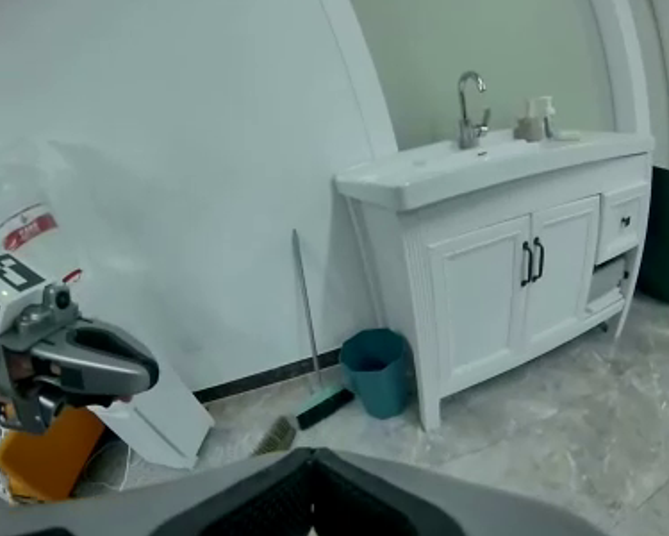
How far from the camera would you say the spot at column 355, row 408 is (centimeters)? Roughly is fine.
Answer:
about 99 cm
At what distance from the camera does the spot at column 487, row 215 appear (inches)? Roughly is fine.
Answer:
about 22 in
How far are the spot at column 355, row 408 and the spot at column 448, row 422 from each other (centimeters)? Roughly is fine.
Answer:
about 37 cm
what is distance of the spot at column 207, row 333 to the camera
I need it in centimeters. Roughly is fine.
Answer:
about 110 cm
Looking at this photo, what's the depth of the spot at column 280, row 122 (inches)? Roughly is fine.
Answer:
about 35 in
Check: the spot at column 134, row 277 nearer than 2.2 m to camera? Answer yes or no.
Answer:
yes
